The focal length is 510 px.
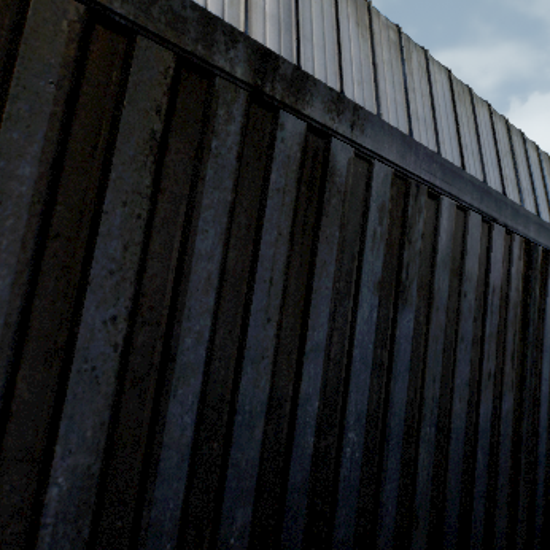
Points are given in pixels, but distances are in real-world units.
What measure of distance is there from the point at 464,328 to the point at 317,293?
1210 millimetres

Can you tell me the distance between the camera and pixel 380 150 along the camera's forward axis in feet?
7.63

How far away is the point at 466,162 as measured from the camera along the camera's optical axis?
15911 mm

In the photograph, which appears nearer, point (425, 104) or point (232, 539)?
point (232, 539)

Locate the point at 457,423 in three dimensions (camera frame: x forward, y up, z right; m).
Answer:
(2.79, -0.81, 1.01)

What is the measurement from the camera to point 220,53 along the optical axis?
1.74 meters

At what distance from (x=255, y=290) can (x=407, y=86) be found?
1391cm

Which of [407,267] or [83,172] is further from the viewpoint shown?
[407,267]

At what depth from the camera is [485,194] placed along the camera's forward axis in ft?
9.81

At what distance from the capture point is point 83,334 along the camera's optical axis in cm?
147

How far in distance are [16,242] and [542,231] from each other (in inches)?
134

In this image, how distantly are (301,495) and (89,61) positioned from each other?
67.2 inches

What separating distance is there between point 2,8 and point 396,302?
1907 millimetres

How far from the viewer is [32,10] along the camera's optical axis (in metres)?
1.37

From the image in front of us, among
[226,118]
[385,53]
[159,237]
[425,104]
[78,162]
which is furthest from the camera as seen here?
[425,104]

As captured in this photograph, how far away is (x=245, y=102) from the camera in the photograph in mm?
1832

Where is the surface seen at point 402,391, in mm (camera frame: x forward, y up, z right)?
(2464, -559, 627)

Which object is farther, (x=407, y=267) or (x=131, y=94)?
(x=407, y=267)

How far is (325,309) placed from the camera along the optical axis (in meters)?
2.11

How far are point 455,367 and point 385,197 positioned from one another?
3.56 ft

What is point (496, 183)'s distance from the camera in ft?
56.6

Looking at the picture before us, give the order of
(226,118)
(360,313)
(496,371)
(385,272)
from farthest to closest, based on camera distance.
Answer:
(496,371)
(385,272)
(360,313)
(226,118)

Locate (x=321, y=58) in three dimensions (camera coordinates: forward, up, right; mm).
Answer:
(11684, 5124, 1139)
